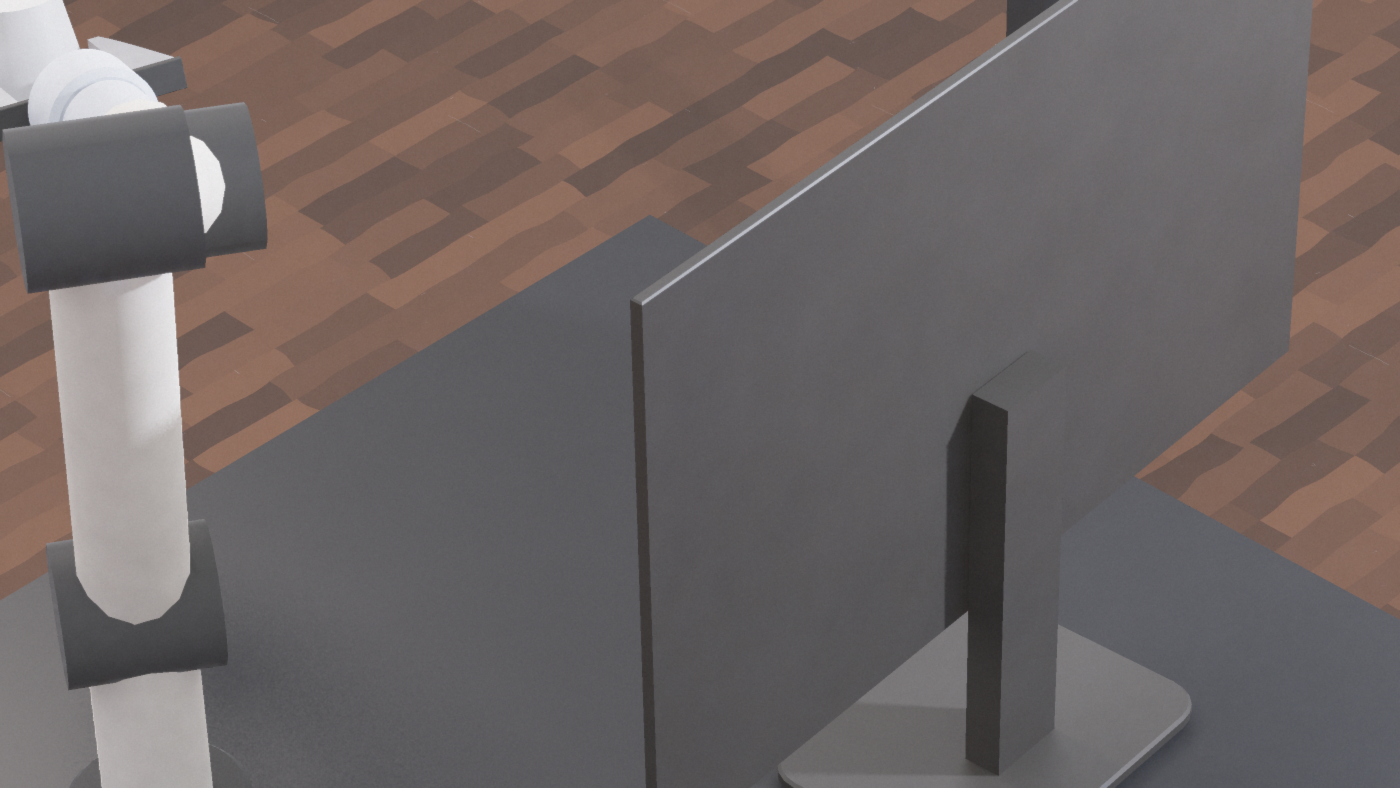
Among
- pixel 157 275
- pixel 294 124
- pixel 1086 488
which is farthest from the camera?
pixel 294 124

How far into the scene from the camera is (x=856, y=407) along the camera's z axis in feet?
8.535

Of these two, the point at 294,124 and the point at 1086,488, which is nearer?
the point at 1086,488

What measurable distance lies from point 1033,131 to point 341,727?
1.942 feet

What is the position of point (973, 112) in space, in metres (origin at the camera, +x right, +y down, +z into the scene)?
(0.147, -0.151, 2.580)

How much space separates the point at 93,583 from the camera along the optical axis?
2659 millimetres

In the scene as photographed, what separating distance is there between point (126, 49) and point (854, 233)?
0.592 m

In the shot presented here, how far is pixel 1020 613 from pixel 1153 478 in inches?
51.66

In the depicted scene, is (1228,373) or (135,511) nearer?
(135,511)

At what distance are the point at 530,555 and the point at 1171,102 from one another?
21.42 inches

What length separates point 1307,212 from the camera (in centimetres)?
439.5

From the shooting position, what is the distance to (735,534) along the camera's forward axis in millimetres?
2553

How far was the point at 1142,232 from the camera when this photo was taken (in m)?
2.781

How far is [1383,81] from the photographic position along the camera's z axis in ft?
14.989

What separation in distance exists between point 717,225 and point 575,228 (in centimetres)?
13.0

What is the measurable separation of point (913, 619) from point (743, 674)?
16.2 cm

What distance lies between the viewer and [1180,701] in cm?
289.3

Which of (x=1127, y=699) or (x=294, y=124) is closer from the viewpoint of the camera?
(x=1127, y=699)

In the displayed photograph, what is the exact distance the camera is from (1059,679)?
9.551ft

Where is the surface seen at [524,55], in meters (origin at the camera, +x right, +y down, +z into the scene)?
(-0.169, -0.327, 4.632)

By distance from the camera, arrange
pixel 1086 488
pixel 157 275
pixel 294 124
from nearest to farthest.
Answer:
1. pixel 157 275
2. pixel 1086 488
3. pixel 294 124

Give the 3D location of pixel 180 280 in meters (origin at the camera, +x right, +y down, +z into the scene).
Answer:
(-0.470, -0.103, 4.340)

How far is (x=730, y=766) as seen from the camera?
8.671 ft
